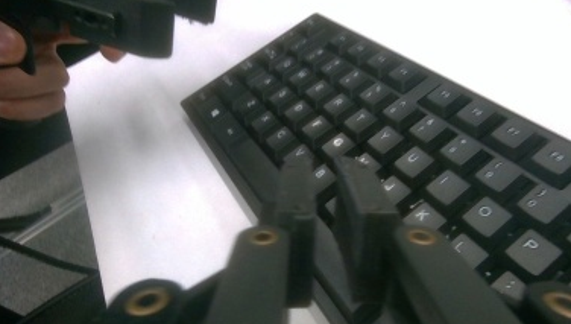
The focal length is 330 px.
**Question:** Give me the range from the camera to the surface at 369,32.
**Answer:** 25.8cm.

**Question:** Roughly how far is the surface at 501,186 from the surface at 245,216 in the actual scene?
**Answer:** 12.5cm.

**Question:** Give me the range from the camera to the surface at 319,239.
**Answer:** 14.4cm.

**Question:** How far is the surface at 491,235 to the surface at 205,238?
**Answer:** 13.7cm.

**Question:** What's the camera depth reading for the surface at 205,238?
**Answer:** 18.4cm.

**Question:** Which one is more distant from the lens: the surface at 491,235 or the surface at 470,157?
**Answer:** The surface at 470,157.

